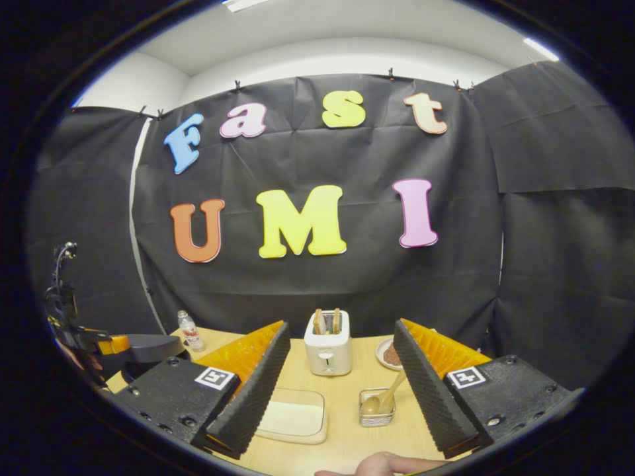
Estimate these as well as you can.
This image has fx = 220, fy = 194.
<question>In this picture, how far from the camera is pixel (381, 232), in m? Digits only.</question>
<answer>0.839</answer>
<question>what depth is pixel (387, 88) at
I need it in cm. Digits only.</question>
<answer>83.2</answer>
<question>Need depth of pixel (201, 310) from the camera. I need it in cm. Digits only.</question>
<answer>89.1</answer>
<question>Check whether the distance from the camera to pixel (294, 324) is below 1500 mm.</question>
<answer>yes</answer>
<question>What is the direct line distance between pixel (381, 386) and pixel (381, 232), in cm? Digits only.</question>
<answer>64.8</answer>
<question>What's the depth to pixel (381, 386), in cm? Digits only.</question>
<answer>43.8</answer>
